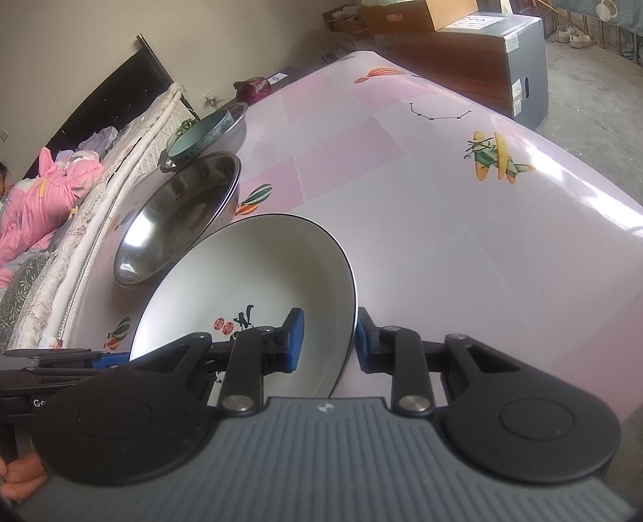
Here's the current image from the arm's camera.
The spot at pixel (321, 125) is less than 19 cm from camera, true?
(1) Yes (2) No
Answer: 2
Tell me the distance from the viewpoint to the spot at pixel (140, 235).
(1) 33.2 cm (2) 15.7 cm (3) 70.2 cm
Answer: 1
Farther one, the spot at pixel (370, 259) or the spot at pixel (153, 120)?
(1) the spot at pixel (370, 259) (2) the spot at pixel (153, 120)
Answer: 2
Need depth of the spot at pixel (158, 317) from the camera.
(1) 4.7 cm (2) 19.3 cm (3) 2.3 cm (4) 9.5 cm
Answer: 2
